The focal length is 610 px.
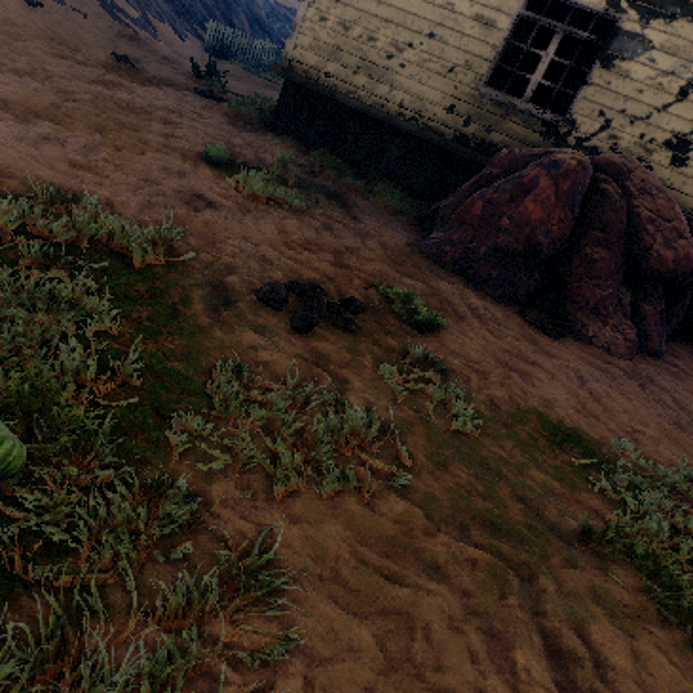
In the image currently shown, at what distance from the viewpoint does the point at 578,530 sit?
3209mm

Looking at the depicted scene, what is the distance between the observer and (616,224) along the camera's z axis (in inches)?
272

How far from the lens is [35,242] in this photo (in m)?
3.19

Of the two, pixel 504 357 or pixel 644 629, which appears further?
pixel 504 357

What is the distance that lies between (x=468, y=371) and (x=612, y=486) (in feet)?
3.83

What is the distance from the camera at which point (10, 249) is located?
10.6 ft

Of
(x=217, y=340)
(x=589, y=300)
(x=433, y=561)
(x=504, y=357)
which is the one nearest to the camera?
(x=433, y=561)

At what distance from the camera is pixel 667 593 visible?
281cm

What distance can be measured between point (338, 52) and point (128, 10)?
6.93 meters

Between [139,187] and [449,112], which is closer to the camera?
[139,187]

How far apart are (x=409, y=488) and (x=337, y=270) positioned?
107 inches

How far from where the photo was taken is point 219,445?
253cm

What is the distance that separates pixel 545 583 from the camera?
2.69m

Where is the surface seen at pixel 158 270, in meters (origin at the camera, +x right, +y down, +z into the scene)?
(-1.23, -0.49, 3.82)

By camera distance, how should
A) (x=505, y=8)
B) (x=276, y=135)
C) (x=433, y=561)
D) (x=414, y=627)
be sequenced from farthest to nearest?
(x=276, y=135)
(x=505, y=8)
(x=433, y=561)
(x=414, y=627)

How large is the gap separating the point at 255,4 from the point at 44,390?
108ft

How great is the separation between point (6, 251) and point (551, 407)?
3692mm

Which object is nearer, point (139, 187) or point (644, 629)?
point (644, 629)

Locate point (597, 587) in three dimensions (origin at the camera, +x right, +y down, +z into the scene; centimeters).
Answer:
(109, 107, 285)

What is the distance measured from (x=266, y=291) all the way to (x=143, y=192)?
1806 millimetres

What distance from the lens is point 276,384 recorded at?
3091mm

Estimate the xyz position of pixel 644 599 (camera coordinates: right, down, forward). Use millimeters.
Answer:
(1307, 1125, 2876)

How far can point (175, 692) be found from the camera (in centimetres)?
148
